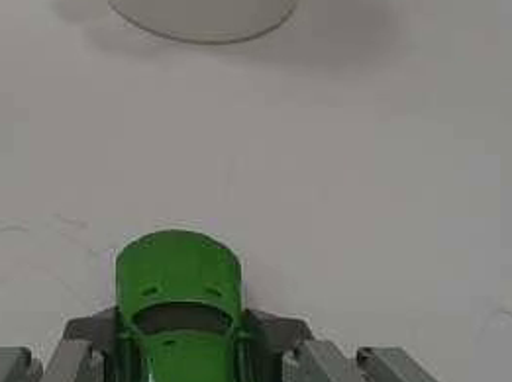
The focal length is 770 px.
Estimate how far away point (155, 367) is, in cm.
18.2
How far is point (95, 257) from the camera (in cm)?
24.6
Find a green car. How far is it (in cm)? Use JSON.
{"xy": [183, 341], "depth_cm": 19.0}
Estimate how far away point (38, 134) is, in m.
0.28
